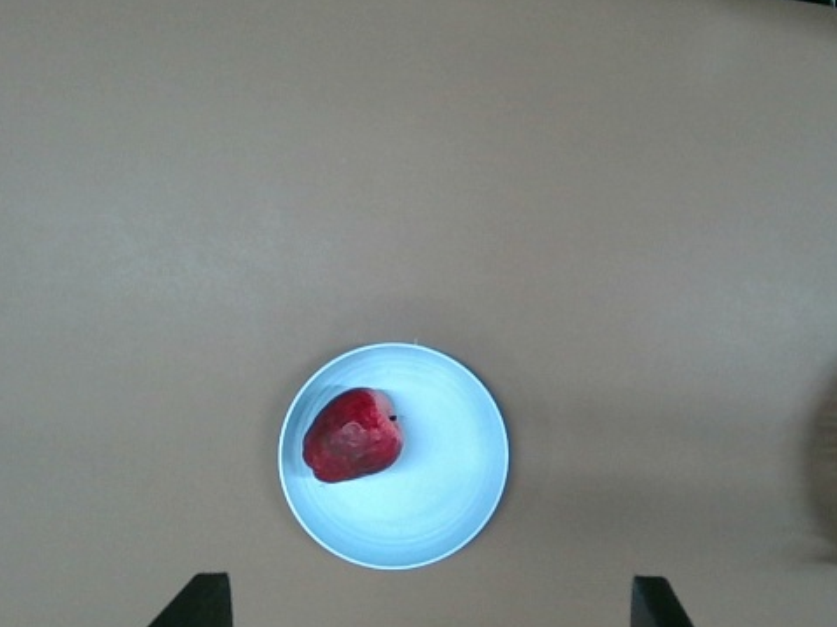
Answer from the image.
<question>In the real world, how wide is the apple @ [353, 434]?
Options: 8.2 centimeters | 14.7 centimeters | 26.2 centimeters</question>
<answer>8.2 centimeters</answer>
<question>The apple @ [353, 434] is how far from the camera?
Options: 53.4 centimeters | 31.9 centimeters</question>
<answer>53.4 centimeters</answer>
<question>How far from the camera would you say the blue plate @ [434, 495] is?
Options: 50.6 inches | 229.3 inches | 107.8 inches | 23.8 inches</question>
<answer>23.8 inches</answer>
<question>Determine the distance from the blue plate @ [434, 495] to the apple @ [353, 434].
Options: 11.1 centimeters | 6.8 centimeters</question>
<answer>11.1 centimeters</answer>
